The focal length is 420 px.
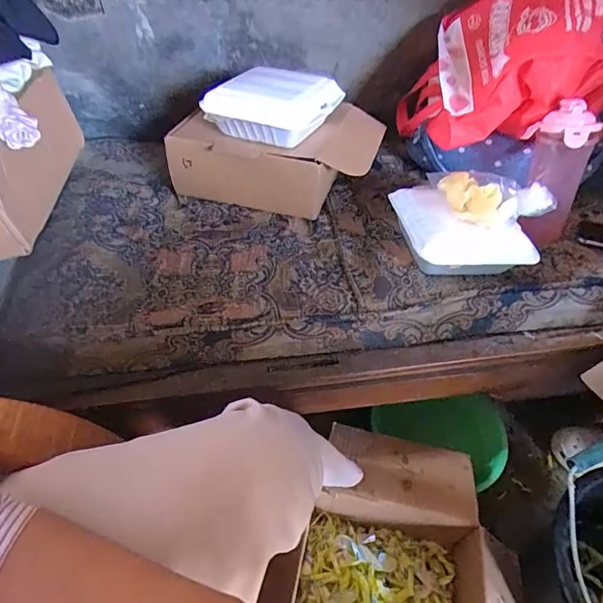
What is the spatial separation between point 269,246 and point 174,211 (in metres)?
0.17

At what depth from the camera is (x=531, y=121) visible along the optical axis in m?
0.68

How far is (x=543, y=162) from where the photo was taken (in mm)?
684

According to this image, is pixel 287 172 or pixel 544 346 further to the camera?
pixel 287 172

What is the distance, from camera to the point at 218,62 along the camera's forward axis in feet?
2.87

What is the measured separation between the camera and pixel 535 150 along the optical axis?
657 millimetres

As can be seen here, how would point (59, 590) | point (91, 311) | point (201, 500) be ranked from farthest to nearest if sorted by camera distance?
point (91, 311)
point (201, 500)
point (59, 590)

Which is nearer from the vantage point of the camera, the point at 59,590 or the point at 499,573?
the point at 59,590

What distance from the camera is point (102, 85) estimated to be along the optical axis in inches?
31.23

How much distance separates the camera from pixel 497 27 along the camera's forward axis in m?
0.73

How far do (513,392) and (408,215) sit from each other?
12.55 inches

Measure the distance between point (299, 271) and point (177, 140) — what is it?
0.30 meters

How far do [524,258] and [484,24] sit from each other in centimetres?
45.1

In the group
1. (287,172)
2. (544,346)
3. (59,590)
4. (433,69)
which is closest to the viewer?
(59,590)

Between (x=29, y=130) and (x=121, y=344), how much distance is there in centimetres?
25.9

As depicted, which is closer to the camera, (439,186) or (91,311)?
(91,311)

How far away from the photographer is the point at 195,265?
603 millimetres

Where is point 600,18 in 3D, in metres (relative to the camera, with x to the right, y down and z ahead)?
(0.423, -0.400, 0.601)

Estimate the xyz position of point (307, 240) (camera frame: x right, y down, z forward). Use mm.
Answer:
(10, -98, 684)

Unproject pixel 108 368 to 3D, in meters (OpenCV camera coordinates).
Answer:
(-0.242, 0.083, 0.532)

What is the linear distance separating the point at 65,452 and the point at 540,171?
2.505 feet

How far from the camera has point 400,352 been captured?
59.5 centimetres

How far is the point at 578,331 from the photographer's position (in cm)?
63.3
